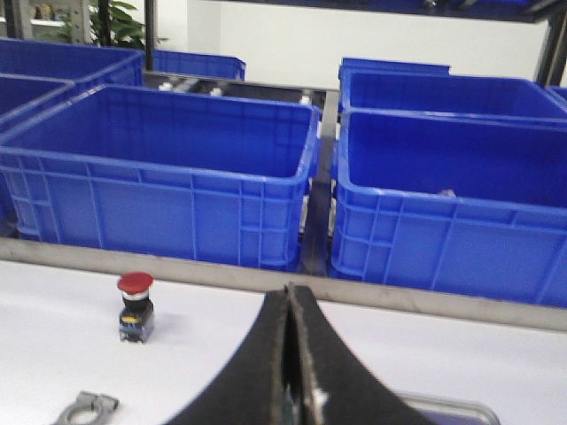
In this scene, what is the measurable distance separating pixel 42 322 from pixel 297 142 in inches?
19.98

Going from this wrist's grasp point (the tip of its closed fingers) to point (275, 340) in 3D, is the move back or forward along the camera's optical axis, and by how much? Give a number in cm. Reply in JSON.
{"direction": "back", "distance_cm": 3.0}

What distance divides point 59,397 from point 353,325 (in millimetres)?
337

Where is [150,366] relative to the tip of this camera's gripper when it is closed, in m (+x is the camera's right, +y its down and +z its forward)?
(-0.144, 0.145, 0.358)

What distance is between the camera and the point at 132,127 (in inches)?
33.91

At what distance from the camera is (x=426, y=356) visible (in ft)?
1.701

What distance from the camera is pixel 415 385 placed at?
1.562 ft

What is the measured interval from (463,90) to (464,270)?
0.625m

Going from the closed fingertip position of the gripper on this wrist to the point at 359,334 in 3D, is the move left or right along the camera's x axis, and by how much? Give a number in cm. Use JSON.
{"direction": "right", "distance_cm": 9.5}

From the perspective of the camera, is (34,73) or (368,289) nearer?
(368,289)

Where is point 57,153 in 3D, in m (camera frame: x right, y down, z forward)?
(-0.291, -0.064, 0.572)

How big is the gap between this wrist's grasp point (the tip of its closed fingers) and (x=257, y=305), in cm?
48.5

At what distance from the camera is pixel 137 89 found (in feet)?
2.717

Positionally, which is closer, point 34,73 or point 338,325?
point 338,325

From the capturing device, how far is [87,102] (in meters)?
0.785

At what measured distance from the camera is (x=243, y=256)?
23.99 inches

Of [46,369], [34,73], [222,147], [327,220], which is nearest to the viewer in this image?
[46,369]

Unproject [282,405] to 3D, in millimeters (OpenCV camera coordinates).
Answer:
(0, 31, 68)

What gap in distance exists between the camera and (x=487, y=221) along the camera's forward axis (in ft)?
1.718

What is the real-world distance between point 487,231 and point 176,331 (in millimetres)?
395

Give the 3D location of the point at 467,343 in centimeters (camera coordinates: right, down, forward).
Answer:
(23.1, 17.5, 54.5)

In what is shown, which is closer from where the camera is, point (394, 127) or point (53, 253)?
point (53, 253)

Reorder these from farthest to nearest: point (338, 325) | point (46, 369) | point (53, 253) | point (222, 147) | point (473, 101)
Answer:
1. point (473, 101)
2. point (222, 147)
3. point (53, 253)
4. point (338, 325)
5. point (46, 369)

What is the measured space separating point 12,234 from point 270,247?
0.390 m

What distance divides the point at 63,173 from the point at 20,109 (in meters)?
0.208

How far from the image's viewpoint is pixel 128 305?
49.0cm

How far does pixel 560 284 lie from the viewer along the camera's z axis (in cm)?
55.7
